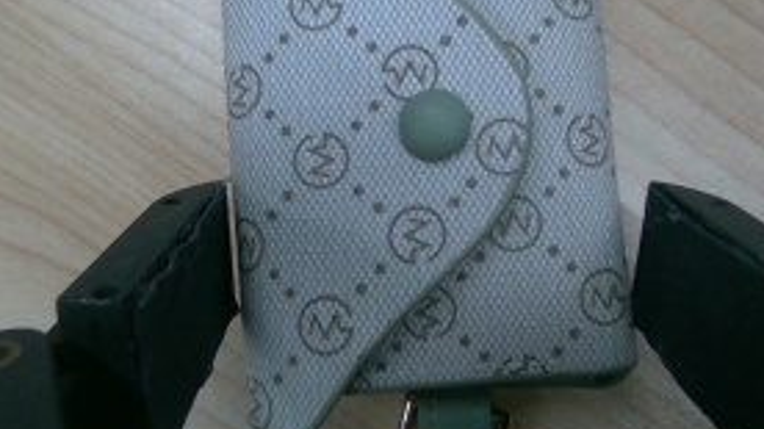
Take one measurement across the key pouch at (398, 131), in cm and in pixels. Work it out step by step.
Physical span: about 5.0 cm
Opposite edges: (234, 144), (606, 115)
Apparent span = sqrt((606 - 234)^2 + (144 - 115)^2) = 373 px
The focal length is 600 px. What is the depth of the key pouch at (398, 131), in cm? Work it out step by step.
Depth = focal length * physical span / apparent span = 600 * 5.0 / 373 = 8.0 cm
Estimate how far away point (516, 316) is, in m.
0.079
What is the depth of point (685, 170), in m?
0.111
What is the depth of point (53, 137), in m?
0.117
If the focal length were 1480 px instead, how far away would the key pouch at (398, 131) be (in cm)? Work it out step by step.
Depth = focal length * physical span / apparent span = 1480 * 5.0 / 373 = 19.8 cm
